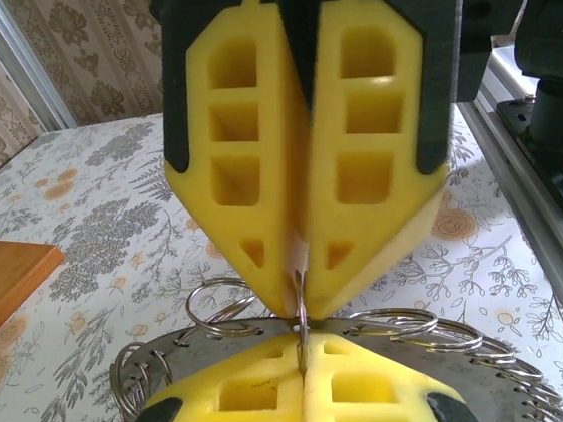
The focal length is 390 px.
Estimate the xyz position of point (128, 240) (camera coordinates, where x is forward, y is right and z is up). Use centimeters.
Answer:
(41.5, -16.0, -3.0)

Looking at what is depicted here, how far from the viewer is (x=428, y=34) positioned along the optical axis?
0.227ft

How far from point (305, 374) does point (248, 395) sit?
0.039 feet

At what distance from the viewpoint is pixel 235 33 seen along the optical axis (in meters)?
0.08

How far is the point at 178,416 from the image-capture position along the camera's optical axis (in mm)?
60

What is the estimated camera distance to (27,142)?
0.72 metres

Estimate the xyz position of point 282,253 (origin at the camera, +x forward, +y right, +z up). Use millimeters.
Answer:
(78, 0, -8)

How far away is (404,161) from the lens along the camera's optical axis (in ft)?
0.23

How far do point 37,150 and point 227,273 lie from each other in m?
0.52

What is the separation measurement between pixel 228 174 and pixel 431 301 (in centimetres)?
23.4

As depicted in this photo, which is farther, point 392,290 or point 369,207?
point 392,290

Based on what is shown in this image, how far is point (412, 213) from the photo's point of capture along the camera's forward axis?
7.1 cm

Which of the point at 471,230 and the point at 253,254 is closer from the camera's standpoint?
the point at 253,254

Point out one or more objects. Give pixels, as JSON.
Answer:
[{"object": "keyring", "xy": [474, 354]}]

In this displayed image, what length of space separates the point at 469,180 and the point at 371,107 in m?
0.33

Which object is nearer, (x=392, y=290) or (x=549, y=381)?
(x=549, y=381)

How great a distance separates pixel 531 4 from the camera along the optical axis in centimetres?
29.4

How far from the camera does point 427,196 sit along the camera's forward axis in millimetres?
70
